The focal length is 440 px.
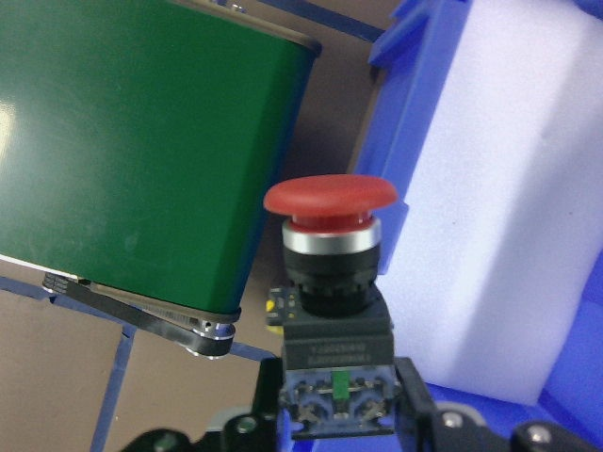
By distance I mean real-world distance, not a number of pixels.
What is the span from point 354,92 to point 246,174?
0.111 metres

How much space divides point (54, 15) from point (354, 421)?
0.226 meters

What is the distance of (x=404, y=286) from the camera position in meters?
0.291

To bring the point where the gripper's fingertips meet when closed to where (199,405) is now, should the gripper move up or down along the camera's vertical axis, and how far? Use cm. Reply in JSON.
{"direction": "down", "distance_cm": 7.9}

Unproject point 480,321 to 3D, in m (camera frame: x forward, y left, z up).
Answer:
(0.300, -0.121, -0.065)

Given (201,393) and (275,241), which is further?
(201,393)

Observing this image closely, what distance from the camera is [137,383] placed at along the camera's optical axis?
0.328 metres

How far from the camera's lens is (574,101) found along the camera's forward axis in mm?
274

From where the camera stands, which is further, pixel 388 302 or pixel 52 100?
pixel 388 302

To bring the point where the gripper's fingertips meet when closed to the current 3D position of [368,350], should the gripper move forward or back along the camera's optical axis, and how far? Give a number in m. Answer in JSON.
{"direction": "back", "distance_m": 0.030}

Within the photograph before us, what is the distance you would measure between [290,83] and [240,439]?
0.173m

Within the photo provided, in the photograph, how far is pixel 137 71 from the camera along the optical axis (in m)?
0.218

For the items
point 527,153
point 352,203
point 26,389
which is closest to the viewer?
point 352,203

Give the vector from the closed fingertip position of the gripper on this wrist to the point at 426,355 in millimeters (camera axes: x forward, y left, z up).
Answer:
(142, -73, -32)

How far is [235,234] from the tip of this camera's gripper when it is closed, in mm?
106

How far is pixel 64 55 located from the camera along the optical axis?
21.5 cm

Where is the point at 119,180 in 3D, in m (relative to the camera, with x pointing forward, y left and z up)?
(0.228, 0.096, 0.024)

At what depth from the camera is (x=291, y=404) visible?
133mm

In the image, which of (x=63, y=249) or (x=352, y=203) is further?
(x=63, y=249)

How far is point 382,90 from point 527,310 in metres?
0.178

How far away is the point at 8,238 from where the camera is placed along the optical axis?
0.230m

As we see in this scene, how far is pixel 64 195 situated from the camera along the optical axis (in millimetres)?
228

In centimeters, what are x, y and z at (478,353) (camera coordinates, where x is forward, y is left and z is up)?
(30.4, -12.1, -8.9)

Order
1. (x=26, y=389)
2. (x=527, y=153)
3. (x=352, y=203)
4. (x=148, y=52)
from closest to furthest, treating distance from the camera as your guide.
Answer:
(x=352, y=203)
(x=148, y=52)
(x=527, y=153)
(x=26, y=389)

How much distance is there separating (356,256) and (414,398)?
0.145ft

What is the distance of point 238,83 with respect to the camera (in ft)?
0.726

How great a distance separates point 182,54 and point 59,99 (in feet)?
0.216
